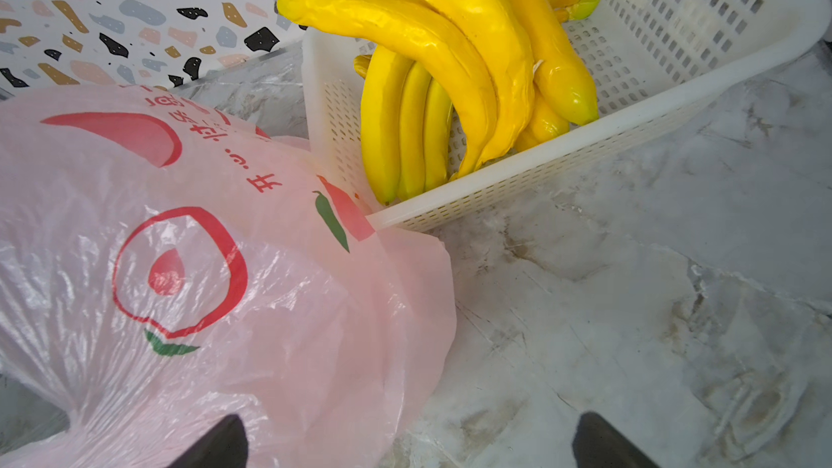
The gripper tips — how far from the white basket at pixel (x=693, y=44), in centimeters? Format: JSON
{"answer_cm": 34.1}

